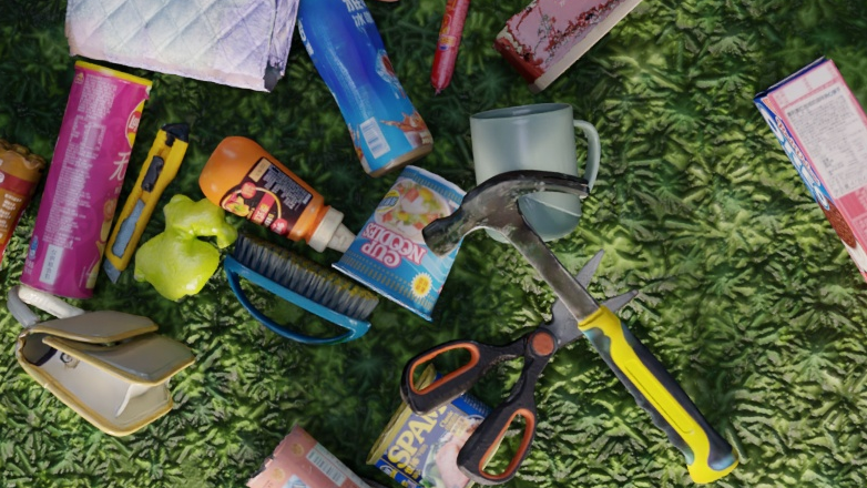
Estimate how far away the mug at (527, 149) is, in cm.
85.2
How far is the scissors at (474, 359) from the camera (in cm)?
85.5
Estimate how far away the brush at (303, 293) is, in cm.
90.6
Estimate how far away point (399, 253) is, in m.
0.82
